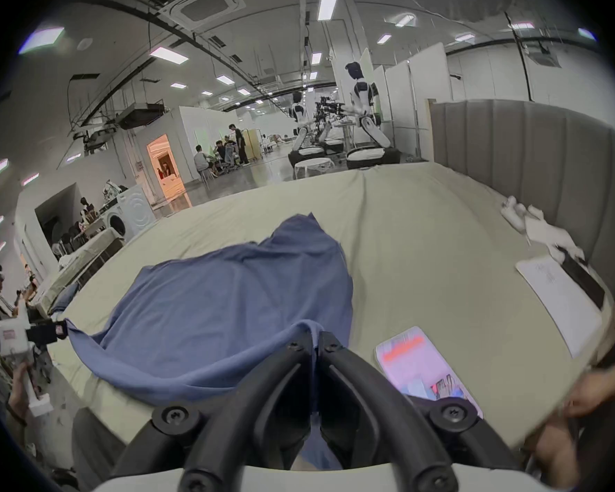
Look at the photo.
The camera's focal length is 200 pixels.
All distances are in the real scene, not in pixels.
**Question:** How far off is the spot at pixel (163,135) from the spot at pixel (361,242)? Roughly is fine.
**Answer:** Approx. 8452 mm.

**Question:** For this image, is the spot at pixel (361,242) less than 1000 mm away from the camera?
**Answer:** Yes.

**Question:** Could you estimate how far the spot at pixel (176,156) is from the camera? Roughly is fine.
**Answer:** Approx. 5814 mm.

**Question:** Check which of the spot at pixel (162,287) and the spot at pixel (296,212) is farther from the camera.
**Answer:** The spot at pixel (296,212).

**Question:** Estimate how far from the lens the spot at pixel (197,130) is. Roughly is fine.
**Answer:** Approx. 5868 mm.

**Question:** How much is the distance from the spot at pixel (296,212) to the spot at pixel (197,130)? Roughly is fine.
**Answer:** Approx. 7892 mm.

